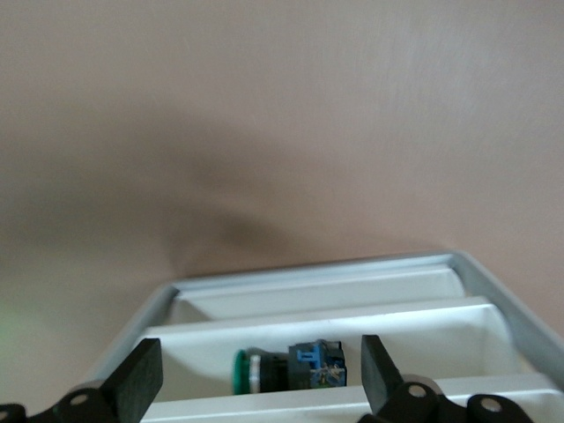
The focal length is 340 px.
How far does the drawer fronts at (352,291) lie from the point of view of this shot?
306 millimetres.

How far away from the viewer does the point at (124,26) sit?
273 millimetres.

depth of the point at (157,352)
145 millimetres.

How far does the green-capped button at (286,370) lie from the point of view of this shot?
246 millimetres.

What distance is the point at (459,119) from the camera at?
273 millimetres.

Which is closer: the point at (245,237), the point at (438,122)?
The point at (438,122).

